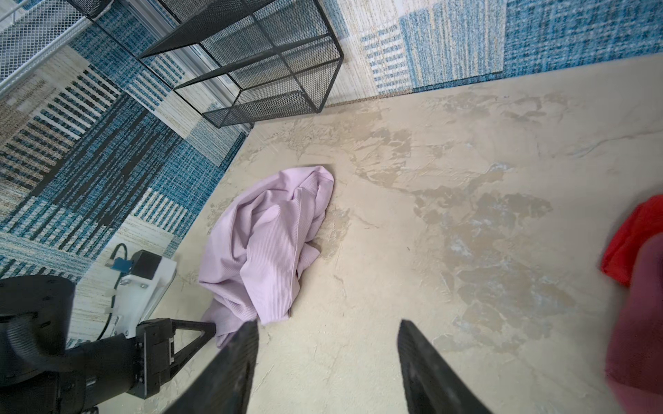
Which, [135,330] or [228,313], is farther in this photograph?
[228,313]

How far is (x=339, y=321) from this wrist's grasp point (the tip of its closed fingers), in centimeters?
19.5

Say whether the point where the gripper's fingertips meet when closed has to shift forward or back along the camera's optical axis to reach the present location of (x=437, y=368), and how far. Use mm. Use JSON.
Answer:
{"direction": "back", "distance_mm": 26}

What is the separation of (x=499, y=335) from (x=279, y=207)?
0.876 feet

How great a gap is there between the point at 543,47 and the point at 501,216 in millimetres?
234

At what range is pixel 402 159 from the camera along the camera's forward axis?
34.3cm

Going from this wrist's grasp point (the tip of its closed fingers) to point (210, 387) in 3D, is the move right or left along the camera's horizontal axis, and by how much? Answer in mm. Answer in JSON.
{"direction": "left", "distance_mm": 30}

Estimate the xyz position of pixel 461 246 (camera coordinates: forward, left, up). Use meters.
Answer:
(0.247, -0.141, -0.042)

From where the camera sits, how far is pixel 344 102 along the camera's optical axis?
1.630ft

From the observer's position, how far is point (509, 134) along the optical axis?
11.02 inches

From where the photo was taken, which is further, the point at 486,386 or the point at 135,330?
the point at 135,330

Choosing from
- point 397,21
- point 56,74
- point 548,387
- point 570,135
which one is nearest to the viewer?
point 548,387

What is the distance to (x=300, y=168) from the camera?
0.41 meters

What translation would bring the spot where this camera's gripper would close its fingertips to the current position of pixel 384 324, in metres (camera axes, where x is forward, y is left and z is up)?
(0.153, -0.061, -0.069)

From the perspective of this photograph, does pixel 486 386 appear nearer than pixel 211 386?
No

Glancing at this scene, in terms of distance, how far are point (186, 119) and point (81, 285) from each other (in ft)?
1.36

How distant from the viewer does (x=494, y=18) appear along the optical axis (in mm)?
299

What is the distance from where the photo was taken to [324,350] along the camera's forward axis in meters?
0.27

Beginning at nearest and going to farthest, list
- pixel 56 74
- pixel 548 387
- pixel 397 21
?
1. pixel 548 387
2. pixel 397 21
3. pixel 56 74

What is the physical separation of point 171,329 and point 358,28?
18.81 inches

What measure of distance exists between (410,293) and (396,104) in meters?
0.30

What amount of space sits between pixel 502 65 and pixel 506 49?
0.82 inches

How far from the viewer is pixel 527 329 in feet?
0.63

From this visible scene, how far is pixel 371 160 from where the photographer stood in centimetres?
37.2

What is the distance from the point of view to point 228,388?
0.222ft

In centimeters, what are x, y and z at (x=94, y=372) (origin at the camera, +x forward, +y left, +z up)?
(22.3, 22.5, -15.2)

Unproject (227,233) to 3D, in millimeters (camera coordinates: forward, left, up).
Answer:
(315, 135, -37)
